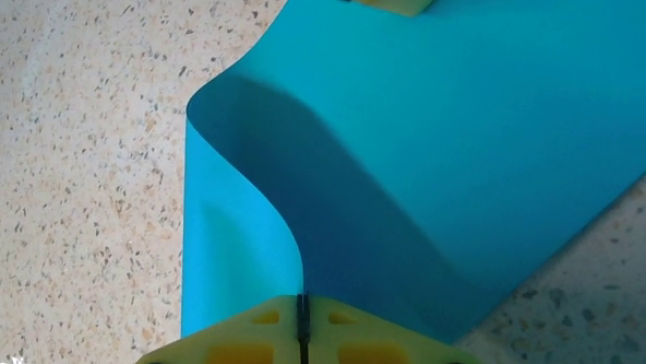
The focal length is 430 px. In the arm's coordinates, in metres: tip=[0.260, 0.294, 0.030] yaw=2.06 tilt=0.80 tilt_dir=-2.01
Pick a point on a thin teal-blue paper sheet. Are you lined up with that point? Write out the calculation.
Thin teal-blue paper sheet: at (392, 165)
Where the gripper would land if lowered straight down: (345, 303)
Offset right in the image: about 0.014 m
Offset up in the image: about 0.035 m
Image right, in the arm's axes = (cos(yaw), sin(yaw)) = (cos(2.06), sin(2.06)) = (-0.470, 0.883)
Image up, in the arm's axes = (-sin(yaw), cos(yaw)) = (-0.883, -0.470)
Move = offset right * image right + offset up * image up = 0.014 * (-0.470, 0.883) + 0.035 * (-0.883, -0.470) = (-0.037, -0.004) m
Target = tip + move = (0.260, 0.294) + (-0.037, -0.004) = (0.223, 0.290) m
Length of the move = sqrt((-0.037)^2 + (-0.004)^2) = 0.037 m
Lined up (within 0.02 m)? 0.037 >= 0.02, so no
